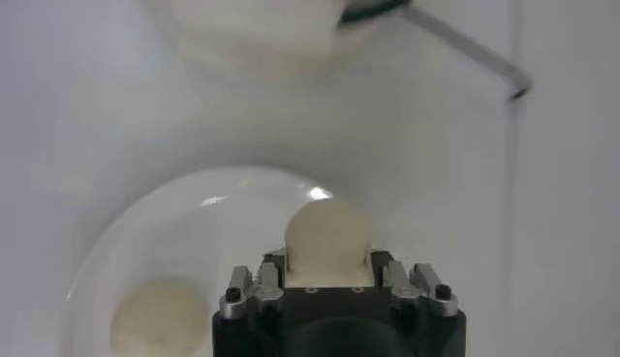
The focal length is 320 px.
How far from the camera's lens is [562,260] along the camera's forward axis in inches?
16.24

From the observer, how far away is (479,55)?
38.9 centimetres

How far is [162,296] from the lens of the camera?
0.294 meters

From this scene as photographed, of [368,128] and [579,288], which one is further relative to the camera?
[579,288]

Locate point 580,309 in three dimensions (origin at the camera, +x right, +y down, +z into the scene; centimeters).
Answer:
(35.4, 16.5, 41.7)

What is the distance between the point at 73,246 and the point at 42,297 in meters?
0.048

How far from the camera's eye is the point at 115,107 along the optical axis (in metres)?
0.291

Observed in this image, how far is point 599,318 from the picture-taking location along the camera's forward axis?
424 millimetres

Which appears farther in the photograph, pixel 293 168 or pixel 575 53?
pixel 575 53

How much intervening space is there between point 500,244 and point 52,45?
51.6 centimetres

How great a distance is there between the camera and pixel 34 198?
27.5 cm

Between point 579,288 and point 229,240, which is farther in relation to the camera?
point 579,288

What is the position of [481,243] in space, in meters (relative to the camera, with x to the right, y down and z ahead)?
(0.206, 0.072, 0.385)

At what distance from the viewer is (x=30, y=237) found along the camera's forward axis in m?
0.274

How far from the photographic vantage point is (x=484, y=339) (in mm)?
384

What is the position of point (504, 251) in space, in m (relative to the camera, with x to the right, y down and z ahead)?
(0.238, 0.083, 0.393)

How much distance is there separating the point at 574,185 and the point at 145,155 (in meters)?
0.521

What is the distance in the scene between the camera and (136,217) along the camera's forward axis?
0.286 metres

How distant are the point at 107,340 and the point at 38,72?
244mm

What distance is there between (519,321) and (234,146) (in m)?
0.403

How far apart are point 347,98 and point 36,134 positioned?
29.2 centimetres
